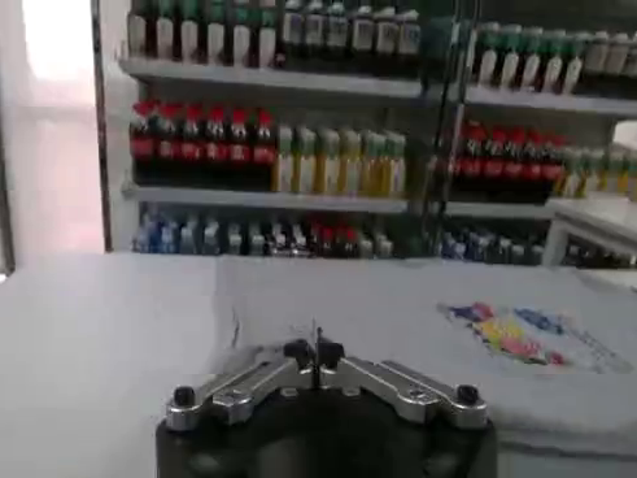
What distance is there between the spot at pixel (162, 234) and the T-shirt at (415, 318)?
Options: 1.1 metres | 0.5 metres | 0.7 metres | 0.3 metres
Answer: 1.1 metres
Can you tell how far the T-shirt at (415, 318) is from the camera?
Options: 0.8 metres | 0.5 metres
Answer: 0.5 metres
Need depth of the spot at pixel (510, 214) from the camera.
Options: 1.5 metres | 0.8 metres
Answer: 1.5 metres
